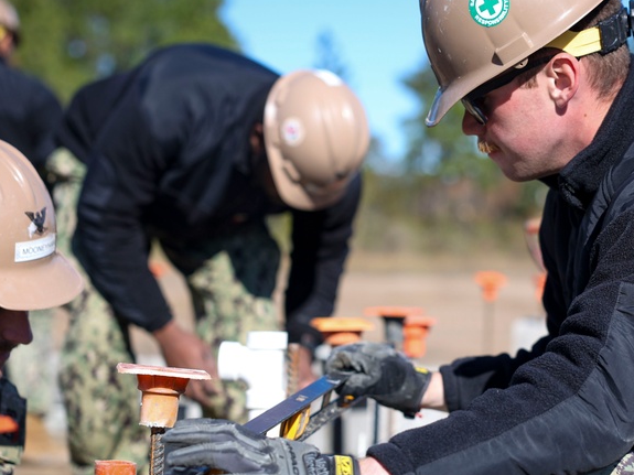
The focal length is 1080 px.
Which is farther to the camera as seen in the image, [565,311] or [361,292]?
[361,292]

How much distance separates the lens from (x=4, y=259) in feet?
9.97

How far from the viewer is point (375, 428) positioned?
4830mm

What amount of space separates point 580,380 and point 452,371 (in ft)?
4.29

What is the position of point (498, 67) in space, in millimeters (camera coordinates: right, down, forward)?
(471, -440, 2775)

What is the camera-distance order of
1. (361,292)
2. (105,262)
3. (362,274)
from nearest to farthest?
1. (105,262)
2. (361,292)
3. (362,274)

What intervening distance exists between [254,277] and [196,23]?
5055cm

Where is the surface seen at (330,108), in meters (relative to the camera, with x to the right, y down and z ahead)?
(0.06, -0.61, 5.15)

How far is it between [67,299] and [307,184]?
7.61 feet

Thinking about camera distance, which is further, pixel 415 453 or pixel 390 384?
pixel 390 384

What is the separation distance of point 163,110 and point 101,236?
2.19ft

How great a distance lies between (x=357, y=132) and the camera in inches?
208

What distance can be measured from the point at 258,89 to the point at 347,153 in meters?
0.55

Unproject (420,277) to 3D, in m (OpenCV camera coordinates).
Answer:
(3.00, 1.15, 31.01)

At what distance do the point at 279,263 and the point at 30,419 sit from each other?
2.92m

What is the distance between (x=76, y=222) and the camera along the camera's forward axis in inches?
224

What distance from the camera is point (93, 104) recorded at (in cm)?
578

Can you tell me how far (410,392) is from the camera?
346 centimetres

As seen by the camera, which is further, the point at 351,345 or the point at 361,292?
the point at 361,292

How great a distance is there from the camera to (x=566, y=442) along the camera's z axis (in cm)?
220

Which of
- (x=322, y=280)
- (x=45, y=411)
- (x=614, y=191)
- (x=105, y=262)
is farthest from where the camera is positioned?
(x=45, y=411)

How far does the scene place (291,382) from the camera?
15.3 ft

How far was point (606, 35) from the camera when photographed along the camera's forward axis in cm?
279
